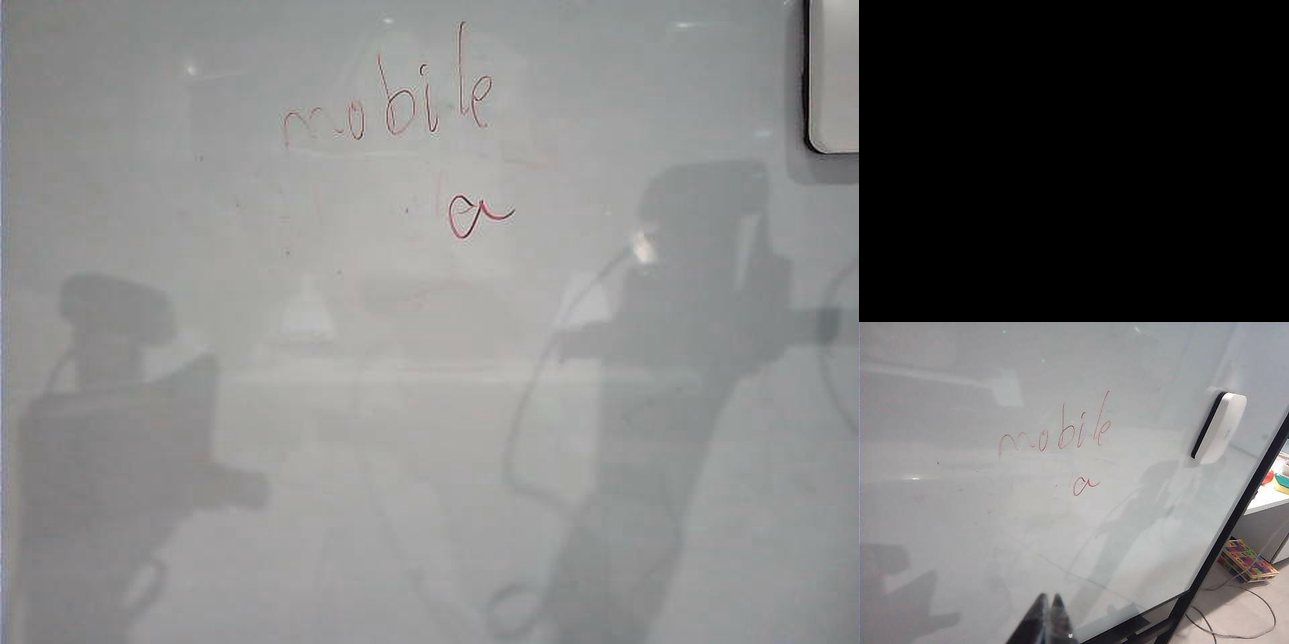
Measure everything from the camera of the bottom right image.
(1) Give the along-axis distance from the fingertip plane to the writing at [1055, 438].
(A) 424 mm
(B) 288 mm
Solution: B
